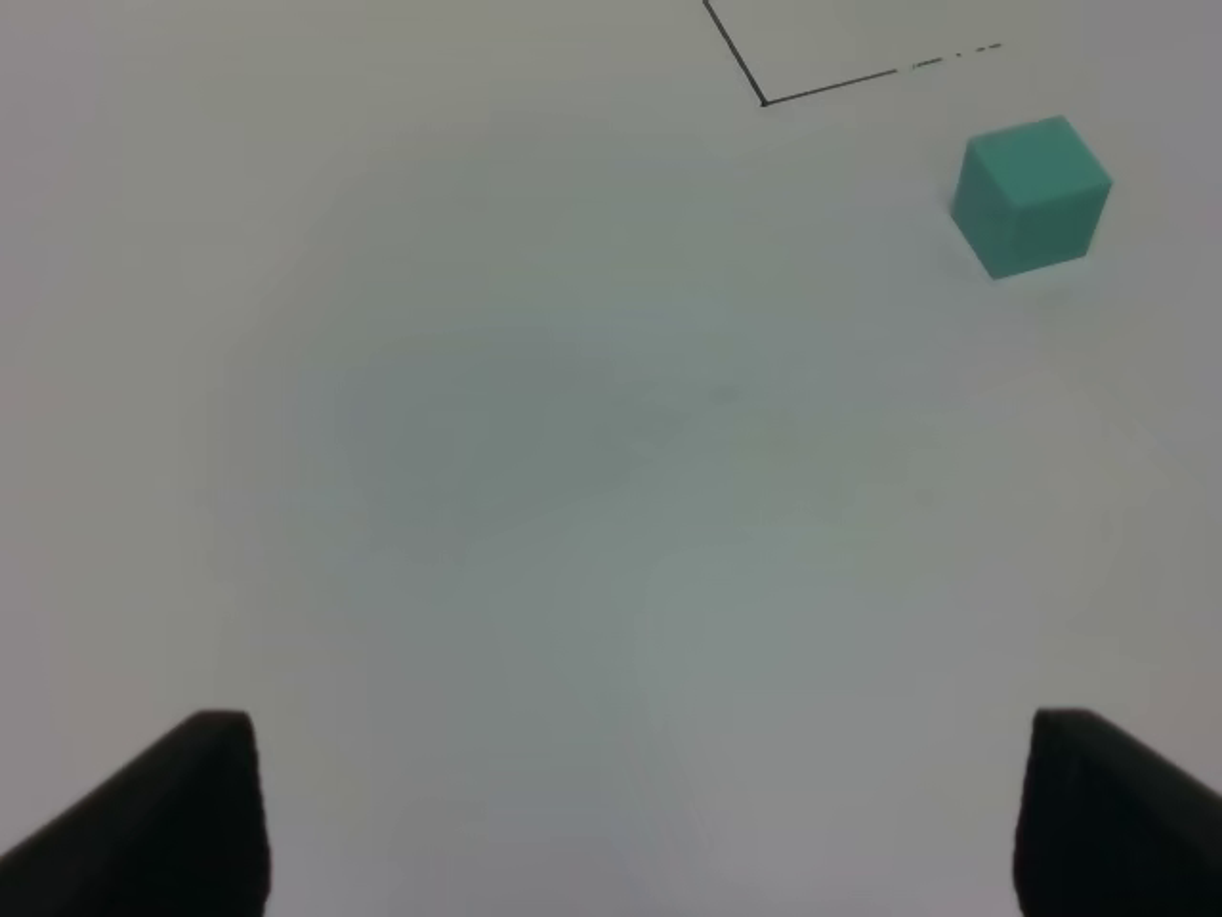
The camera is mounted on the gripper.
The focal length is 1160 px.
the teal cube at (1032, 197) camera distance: 44.1 cm.
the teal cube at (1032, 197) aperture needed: 6.1 cm.
